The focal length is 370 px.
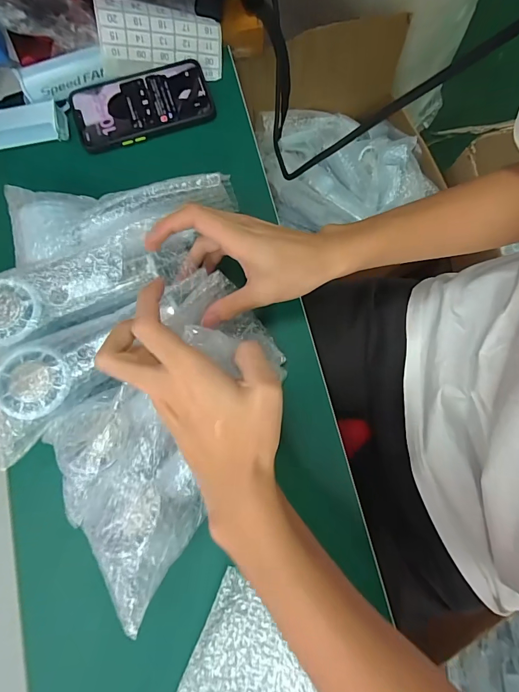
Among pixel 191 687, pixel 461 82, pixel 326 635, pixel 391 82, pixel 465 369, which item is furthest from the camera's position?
pixel 461 82

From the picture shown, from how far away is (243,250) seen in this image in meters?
0.288

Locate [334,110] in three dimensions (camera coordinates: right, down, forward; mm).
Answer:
(185, -579, 848)

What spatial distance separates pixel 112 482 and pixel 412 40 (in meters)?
0.948

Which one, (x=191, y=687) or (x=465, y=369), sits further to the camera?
(x=465, y=369)

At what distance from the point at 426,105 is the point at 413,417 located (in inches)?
46.93

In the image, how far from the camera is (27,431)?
305 mm

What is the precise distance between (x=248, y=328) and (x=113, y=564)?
19.4cm

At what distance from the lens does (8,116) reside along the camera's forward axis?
380 mm

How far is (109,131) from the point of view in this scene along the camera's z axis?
15.32 inches

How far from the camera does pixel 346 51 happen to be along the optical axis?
0.703 m

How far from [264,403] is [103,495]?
14.0 centimetres

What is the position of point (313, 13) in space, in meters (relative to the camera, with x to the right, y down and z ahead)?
(0.128, -0.789, 0.797)

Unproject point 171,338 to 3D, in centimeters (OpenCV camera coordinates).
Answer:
(-5.5, -0.6, 24.3)

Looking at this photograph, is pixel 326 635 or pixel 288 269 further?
pixel 288 269

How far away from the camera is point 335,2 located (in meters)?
0.767

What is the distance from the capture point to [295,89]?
0.778 m

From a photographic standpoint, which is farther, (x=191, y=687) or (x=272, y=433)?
(x=191, y=687)

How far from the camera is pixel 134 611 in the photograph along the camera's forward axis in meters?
0.271

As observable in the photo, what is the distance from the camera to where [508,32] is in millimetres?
1515

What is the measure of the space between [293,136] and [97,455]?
0.787m

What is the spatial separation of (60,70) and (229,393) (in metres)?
0.391

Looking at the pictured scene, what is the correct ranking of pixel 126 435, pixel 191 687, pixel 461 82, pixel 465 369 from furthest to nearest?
1. pixel 461 82
2. pixel 465 369
3. pixel 191 687
4. pixel 126 435
